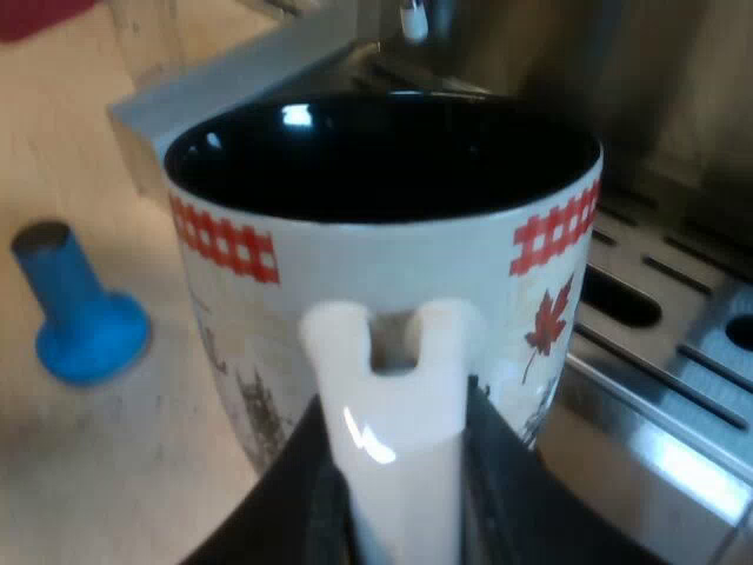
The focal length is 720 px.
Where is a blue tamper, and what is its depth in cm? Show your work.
Location: (78, 311)
Endpoints: (13, 250), (124, 370)
Size in pixels = √((124 - 13)² + (370 - 250)²) = 163 px
True size ≈ 7.5 cm
Distance from the camera = focal length × true size / size in pixels = 720 × 7.5 / 163 = 33.1 cm
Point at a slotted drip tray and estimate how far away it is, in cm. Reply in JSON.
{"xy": [660, 353], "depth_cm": 30.9}
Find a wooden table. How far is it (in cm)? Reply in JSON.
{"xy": [72, 177], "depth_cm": 47.3}
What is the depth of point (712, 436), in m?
0.282
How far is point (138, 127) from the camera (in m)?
0.402
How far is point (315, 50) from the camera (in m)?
0.475
